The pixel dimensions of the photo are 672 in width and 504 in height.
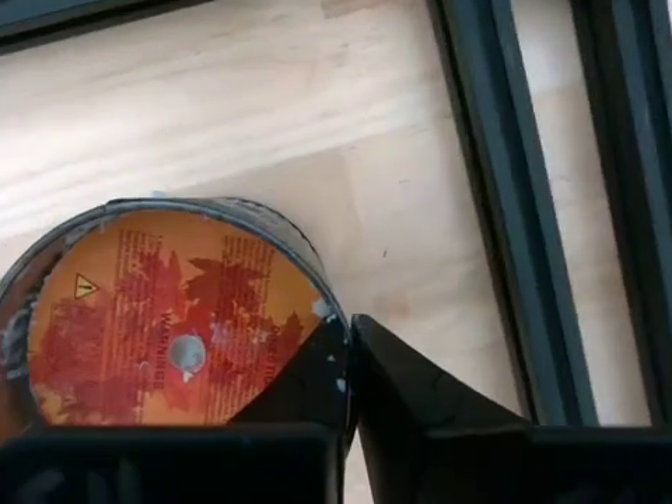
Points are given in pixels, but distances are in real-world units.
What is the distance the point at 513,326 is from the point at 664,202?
0.257 feet

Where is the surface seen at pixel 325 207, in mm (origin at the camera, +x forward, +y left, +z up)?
(184, 5, 18)

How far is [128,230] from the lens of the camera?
0.106 meters

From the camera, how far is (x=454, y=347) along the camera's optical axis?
199mm

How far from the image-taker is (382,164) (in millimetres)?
186

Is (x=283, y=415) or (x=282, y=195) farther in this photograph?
(x=282, y=195)

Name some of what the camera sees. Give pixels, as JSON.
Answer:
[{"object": "orange-topped candle jar", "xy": [160, 343]}]

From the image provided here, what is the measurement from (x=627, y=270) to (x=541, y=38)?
10.5cm

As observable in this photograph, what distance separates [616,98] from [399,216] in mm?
97

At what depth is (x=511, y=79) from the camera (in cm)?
17.6

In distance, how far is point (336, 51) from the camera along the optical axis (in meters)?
0.178

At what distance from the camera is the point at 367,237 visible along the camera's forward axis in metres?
0.188

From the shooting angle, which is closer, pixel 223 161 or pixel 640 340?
pixel 223 161

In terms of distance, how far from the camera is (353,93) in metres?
0.181

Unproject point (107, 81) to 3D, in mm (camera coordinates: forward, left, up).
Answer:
(166, 88, 65)

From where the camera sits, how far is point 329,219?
18.5 cm

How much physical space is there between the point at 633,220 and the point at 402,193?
97mm

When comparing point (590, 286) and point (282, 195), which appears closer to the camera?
point (282, 195)
